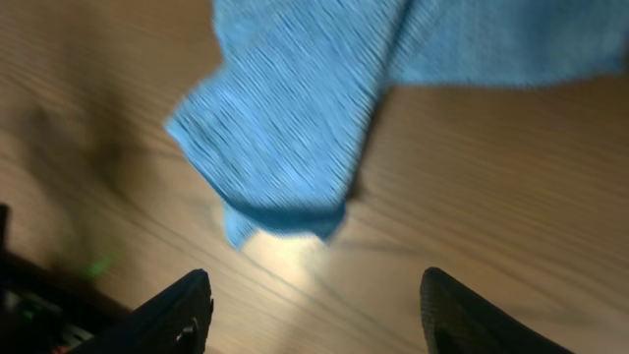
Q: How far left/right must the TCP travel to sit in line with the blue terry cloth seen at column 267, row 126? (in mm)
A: 29 left
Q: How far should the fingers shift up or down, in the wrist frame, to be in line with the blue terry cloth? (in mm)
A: 15 up
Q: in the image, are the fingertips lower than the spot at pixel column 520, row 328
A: no
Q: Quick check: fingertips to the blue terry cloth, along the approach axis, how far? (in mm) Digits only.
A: 127
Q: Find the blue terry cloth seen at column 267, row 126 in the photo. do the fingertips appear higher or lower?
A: lower
